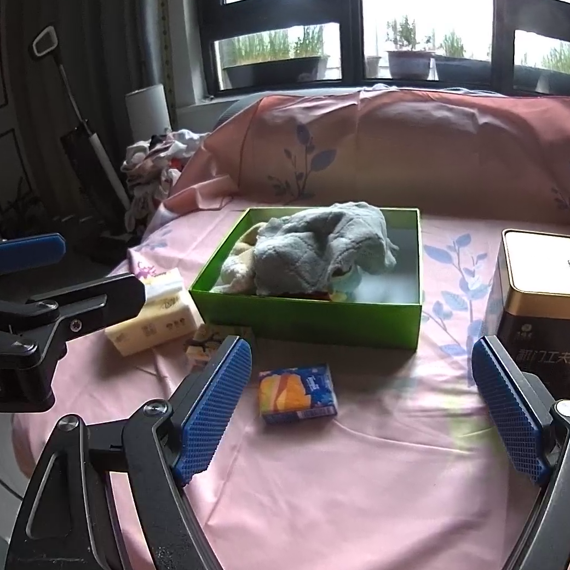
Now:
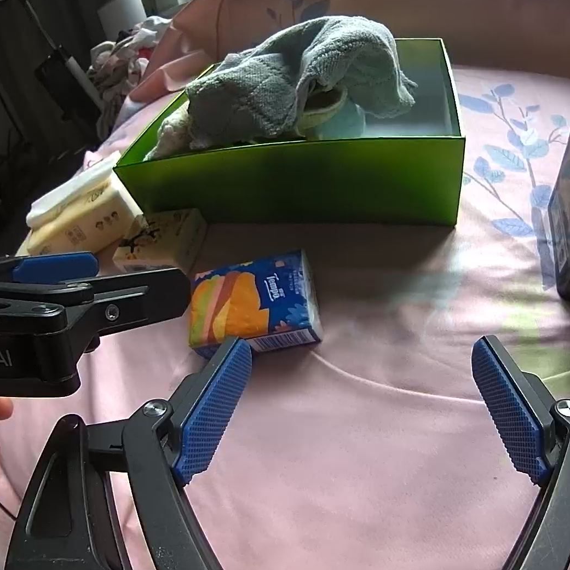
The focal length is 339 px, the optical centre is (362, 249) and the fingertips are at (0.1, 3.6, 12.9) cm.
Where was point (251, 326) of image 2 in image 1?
[300, 403]
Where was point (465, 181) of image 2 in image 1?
[425, 321]
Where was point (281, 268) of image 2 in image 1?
[315, 373]
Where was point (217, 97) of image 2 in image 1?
[274, 263]
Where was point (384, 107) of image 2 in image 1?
[376, 270]
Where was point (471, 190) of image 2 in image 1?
[429, 326]
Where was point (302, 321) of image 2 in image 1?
[329, 402]
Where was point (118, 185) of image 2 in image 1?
[188, 301]
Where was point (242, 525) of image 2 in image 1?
[292, 514]
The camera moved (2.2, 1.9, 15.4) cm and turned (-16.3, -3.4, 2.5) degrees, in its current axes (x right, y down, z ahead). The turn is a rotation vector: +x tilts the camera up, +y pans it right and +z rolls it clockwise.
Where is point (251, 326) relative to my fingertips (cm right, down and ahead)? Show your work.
In image 1: (300, 403)
Lens distortion: large, but it mostly cancels out here
Without the rotation = (300, 403) rotated by (16.3, 3.4, -2.5) degrees = (329, 299)
Parallax in x = 329 − 251 = 78 px
Pixels from centre = 329 − 362 = -33 px
Depth = (focal length × move right − pixels from centre × move ahead) / parallax = (339 × 2.2 − (-33) × 15.4) / 78 = (745.8 − (-508.2)) / 78 = 1254 / 78 = 16.1 cm
Right of the camera ≈ -5.5 cm
Down from the camera ≈ 3.9 cm
From the fingertips = (right, down, depth) − fingertips = (-5.5, 3.9, 16.1) − (0.1, 3.6, 12.9) = (-5.6, 0.3, 3.2) cm
Between the fingers? no
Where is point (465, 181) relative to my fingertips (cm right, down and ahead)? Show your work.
In image 1: (425, 321)
Lens distortion: too large to triangulate
Estimated depth ≈ 25.5 cm
Right of the camera ≈ 8.1 cm
Down from the camera ≈ -5.4 cm
From the fingertips = (right, down, depth) − fingertips = (8.1, -5.4, 25.5) − (0.1, 3.6, 12.9) = (8.0, -9.0, 12.6) cm
Between the fingers? no
